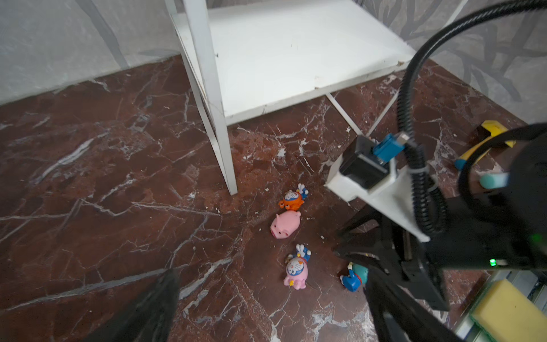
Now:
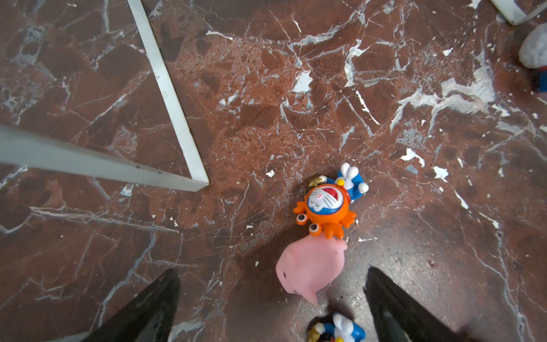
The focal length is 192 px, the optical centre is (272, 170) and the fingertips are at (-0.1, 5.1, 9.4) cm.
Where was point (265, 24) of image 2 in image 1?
[264, 127]
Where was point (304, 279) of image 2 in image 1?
[283, 226]
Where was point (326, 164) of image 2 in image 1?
[292, 186]
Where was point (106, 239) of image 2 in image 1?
[178, 219]
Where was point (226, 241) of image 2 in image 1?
[245, 219]
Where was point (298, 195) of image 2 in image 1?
[280, 199]
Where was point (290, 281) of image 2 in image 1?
[277, 228]
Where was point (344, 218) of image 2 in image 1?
[299, 202]
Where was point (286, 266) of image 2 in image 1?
[276, 222]
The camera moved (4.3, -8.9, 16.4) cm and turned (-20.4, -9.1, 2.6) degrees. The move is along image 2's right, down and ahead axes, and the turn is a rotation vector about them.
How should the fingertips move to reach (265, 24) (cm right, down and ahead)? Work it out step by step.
In image 1: (264, 127)
Lens distortion: small
With the camera's turn undone = (264, 127) rotated by (20.4, 9.1, -2.6) degrees = (292, 44)
Parallax in x = 292 - 265 = 27 px
Pixels from centre = 292 - 272 = 20 px
Depth = (focal length · move right - pixels from centre · move ahead) / parallax = (192 · 4.3 - 20 · 16.4) / 27 = (825.6 - 328) / 27 = 497.6 / 27 = 18.4 cm
Right of the camera ≈ -0.7 cm
Down from the camera ≈ -13.1 cm
From the fingertips = (right, down, depth) - fingertips = (-0.7, -13.1, 18.4) - (-0.1, 5.1, 9.4) = (-0.6, -18.2, 9.0) cm
Between the fingers? no
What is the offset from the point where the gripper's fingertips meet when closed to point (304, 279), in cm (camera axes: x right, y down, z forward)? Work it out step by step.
In image 1: (283, 226)
Lens distortion: small
With the camera's turn undone = (283, 226) rotated by (20.4, 9.1, -2.6) degrees = (314, 155)
Parallax in y = 155 - 279 = -124 px
Pixels from centre = 155 - 170 = -15 px
Depth = (focal length · move down - pixels from centre · move ahead) / parallax = (192 · (-8.9) - (-15) · 16.4) / (-124) = (-1708.8 - (-246)) / (-124) = -1462.8 / (-124) = 11.8 cm
Right of the camera ≈ 1.9 cm
Down from the camera ≈ 6.3 cm
From the fingertips = (right, down, depth) - fingertips = (1.9, 6.3, 11.8) - (-0.1, 5.1, 9.4) = (2.0, 1.2, 2.4) cm
Between the fingers? no
